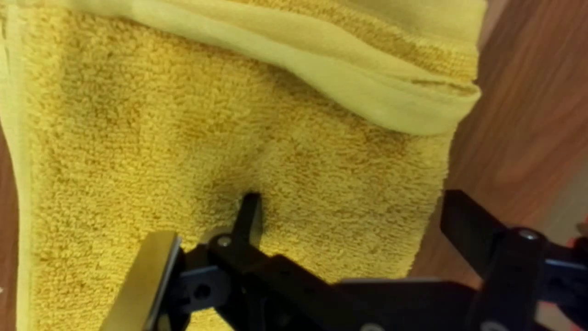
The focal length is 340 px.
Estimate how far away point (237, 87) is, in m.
0.135
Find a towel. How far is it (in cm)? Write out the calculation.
Location: (138, 138)
Edges: (13, 165), (448, 165)
Size in pixels = 448 - 13 = 435 px
Physical size ≈ 18.5 cm
Distance = focal length × physical size / size in pixels = 340 × 18.5 / 435 = 14.5 cm
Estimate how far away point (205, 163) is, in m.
0.148
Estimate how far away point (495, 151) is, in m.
0.177
